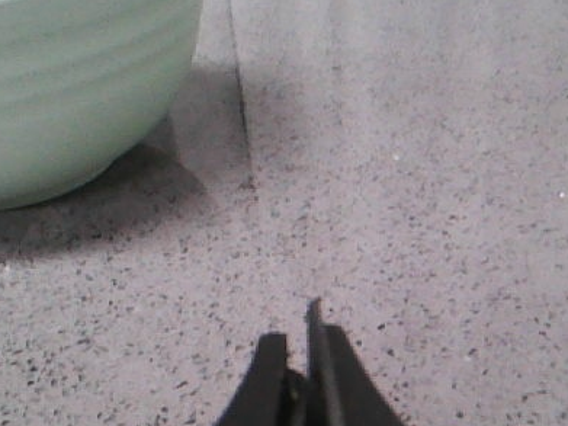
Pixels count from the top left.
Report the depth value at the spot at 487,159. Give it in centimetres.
30.2 centimetres
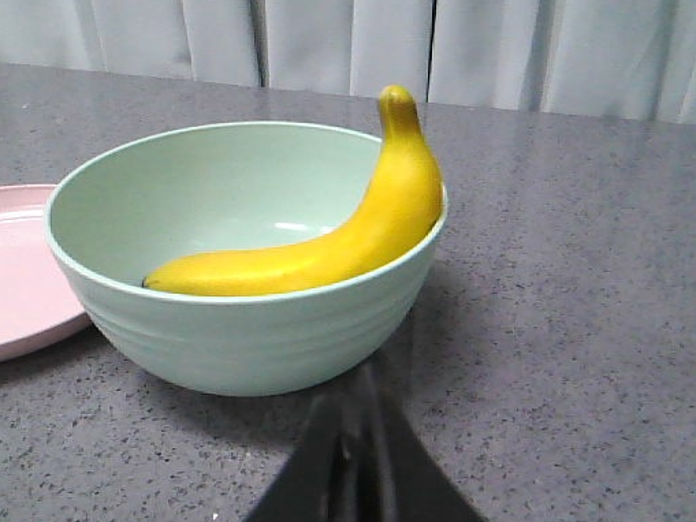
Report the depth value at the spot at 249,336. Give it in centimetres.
27.3 centimetres
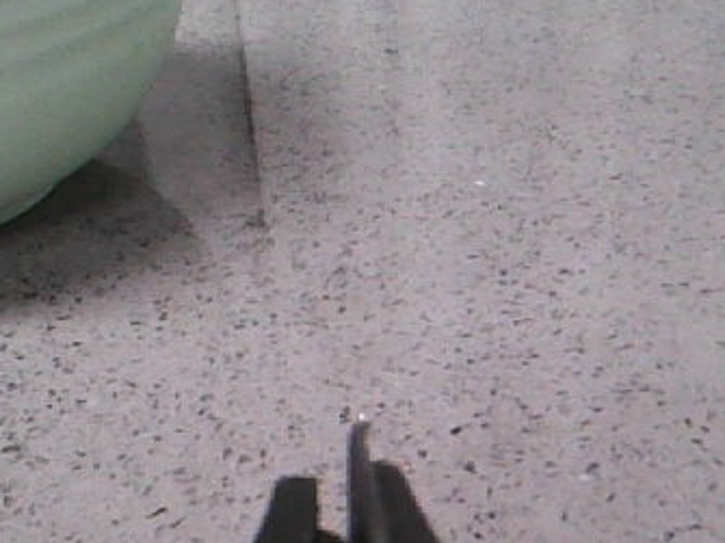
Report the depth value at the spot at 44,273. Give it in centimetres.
27.9 centimetres
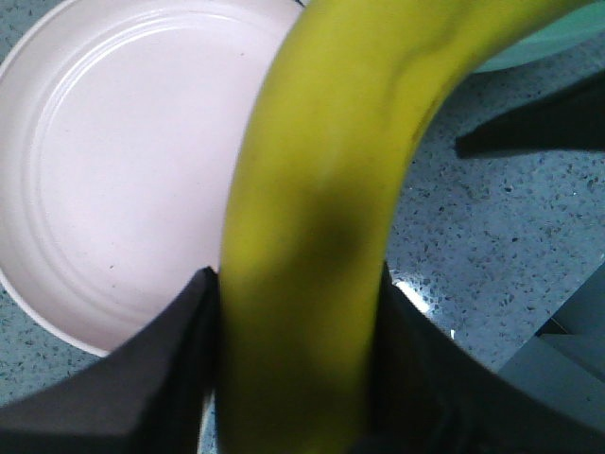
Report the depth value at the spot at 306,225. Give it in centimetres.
9.4 centimetres
